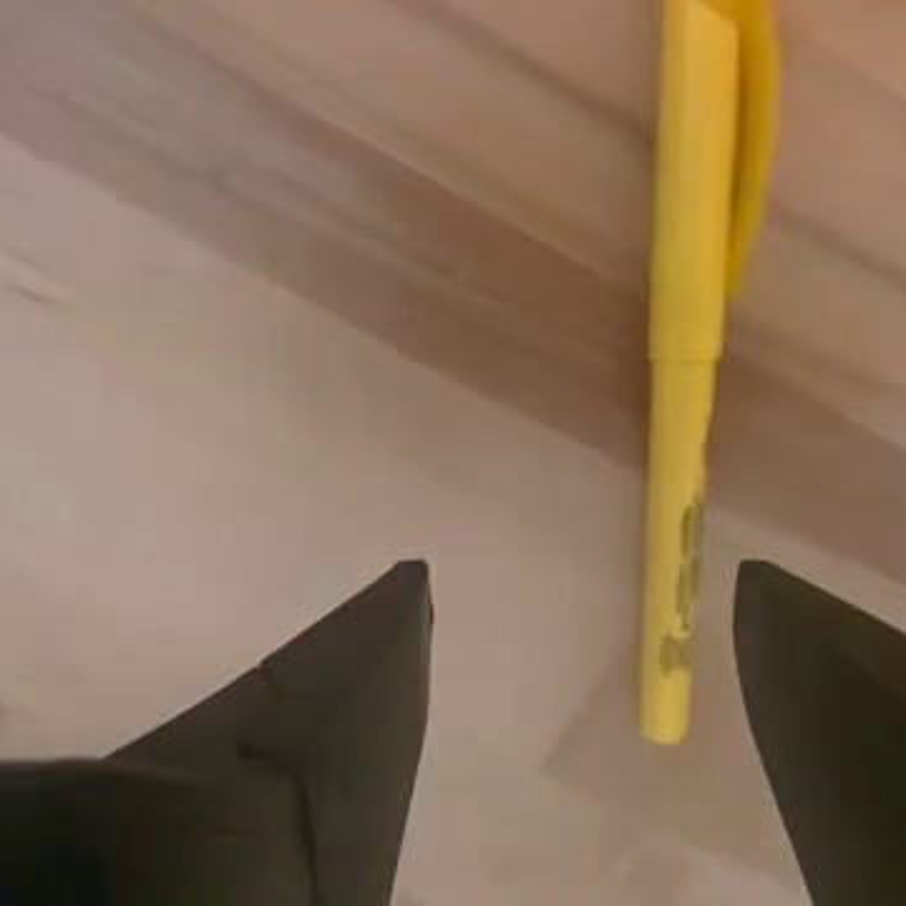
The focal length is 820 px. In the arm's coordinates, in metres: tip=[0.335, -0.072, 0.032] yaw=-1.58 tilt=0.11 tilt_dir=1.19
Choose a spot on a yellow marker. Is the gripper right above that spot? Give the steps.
Yellow marker: at (683, 378)
Going straight down, the gripper lands at: (590, 484)
Error right in the image ≈ 0.015 m
Error up in the image ≈ 0.021 m
Image right, in the arm's axes = (cos(yaw), sin(yaw)) = (cos(-1.58), sin(-1.58)) = (-0.009, -1.000)
Image up, in the arm's axes = (-sin(yaw), cos(yaw)) = (1.000, -0.009)
Move = error right · image right + error up · image up = 0.015 · (-0.009, -1.000) + 0.021 · (1.000, -0.009) = (0.021, -0.015) m
Goal = tip + move = (0.335, -0.072) + (0.021, -0.015) = (0.356, -0.087) m
Length of the move = √(0.021² + (-0.015)²) = 0.026 m
Lined up (within 0.02 m)? 0.026 ≥ 0.02, so no
